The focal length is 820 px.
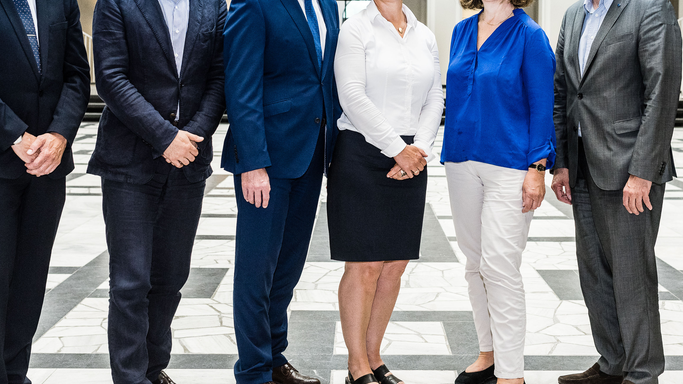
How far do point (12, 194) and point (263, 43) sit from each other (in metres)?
0.92

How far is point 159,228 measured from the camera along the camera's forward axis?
9.35ft

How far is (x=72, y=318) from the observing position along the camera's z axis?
12.7 ft

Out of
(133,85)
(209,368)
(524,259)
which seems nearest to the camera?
(133,85)

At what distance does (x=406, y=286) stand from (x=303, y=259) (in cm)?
150

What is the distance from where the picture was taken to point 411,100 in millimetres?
2861

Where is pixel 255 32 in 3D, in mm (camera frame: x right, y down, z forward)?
(-282, -527, 2720)

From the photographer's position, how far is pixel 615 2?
2.85 m

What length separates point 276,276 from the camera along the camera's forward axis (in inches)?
120

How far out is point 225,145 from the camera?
9.63ft

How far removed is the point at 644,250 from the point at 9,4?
2277 millimetres

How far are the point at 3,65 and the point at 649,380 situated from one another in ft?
7.82

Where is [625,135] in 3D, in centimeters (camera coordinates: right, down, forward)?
(100, -20, 281)

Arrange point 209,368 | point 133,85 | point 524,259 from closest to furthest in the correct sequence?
point 133,85, point 209,368, point 524,259

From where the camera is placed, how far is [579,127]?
295 cm

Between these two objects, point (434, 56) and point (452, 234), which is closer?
point (434, 56)

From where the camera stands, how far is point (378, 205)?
287 centimetres

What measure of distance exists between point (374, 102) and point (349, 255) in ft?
1.79

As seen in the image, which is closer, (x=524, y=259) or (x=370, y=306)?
(x=370, y=306)

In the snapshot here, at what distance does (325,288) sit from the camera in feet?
14.6

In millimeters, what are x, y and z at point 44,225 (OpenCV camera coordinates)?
(-961, 107, 2752)

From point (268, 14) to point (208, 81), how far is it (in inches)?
12.7

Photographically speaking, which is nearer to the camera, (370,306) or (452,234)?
(370,306)
